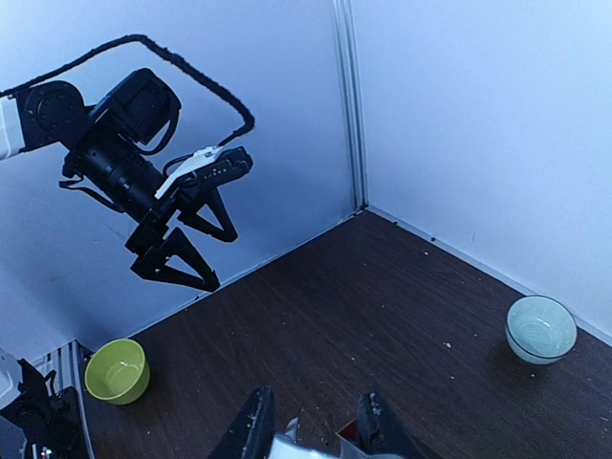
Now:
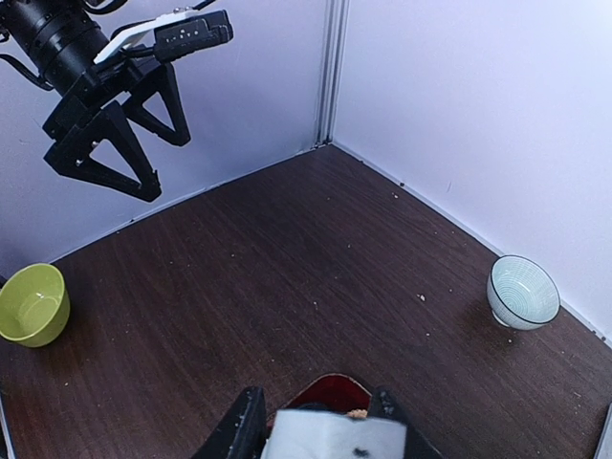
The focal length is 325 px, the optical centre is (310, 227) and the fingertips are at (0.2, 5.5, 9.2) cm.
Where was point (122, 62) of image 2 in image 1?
[175, 190]
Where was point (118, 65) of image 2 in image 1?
[172, 194]
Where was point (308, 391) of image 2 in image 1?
[344, 429]
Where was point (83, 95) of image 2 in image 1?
[153, 224]
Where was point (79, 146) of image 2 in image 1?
[157, 260]
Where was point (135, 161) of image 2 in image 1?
[198, 266]
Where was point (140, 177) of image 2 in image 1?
[202, 275]
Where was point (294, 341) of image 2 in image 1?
[335, 392]
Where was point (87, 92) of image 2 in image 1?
[155, 222]
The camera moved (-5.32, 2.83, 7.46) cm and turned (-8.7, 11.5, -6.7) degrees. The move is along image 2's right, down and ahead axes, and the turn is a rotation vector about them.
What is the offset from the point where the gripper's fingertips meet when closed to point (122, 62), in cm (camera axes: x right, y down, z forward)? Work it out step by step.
Match in image 1: (175, 190)
Lens distortion: too large to triangulate
Depth ≈ 18.9 cm
Right of the camera ≈ -13.7 cm
Down from the camera ≈ -12.1 cm
From the fingertips = (right, down, depth) - fingertips = (-13.7, -12.1, 18.9) - (0.2, 5.5, 9.2) = (-13.9, -17.6, 9.7) cm
Would the fingertips close on that exact spot? no
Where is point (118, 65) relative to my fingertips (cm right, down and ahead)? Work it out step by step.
Match in image 1: (172, 194)
Lens distortion: too large to triangulate
Depth ≈ 18.5 cm
Right of the camera ≈ -13.8 cm
Down from the camera ≈ -11.7 cm
From the fingertips = (right, down, depth) - fingertips = (-13.8, -11.7, 18.5) - (0.2, 5.5, 9.2) = (-14.0, -17.2, 9.3) cm
Would the fingertips close on that exact spot? no
